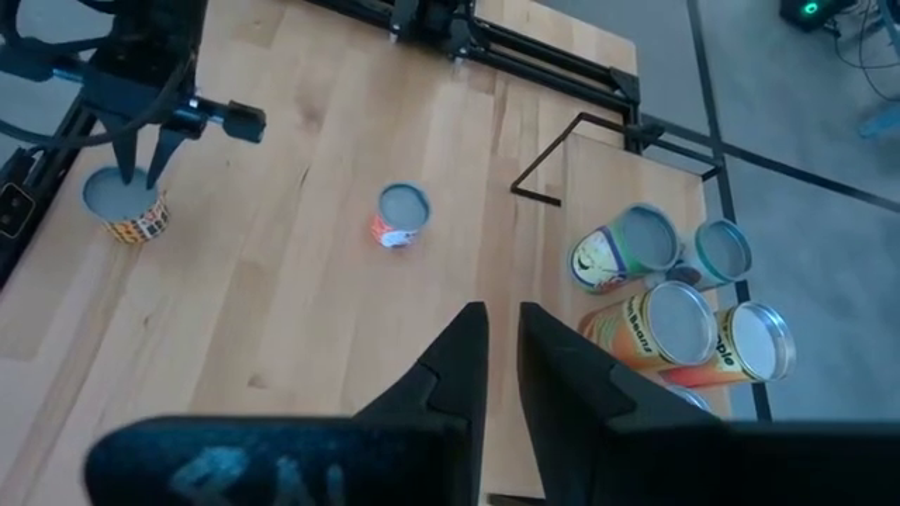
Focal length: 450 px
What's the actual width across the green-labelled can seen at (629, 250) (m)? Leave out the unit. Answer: 0.054
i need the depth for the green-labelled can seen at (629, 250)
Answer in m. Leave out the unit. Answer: 0.394
